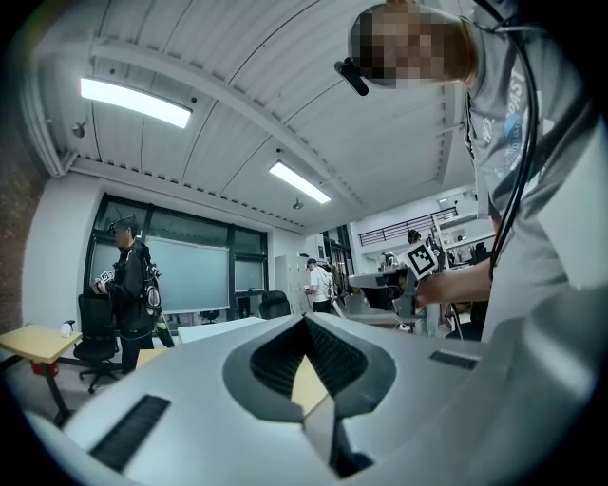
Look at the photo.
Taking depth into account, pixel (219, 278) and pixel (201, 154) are 230 centimeters apart.
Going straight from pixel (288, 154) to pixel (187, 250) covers 249 centimeters.
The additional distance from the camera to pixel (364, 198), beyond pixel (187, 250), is 94 centimeters.
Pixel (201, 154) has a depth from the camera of 154 centimeters.
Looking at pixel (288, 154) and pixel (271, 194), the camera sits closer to pixel (288, 154).
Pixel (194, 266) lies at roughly 233 centimeters from the camera.
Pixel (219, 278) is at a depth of 267 centimeters.
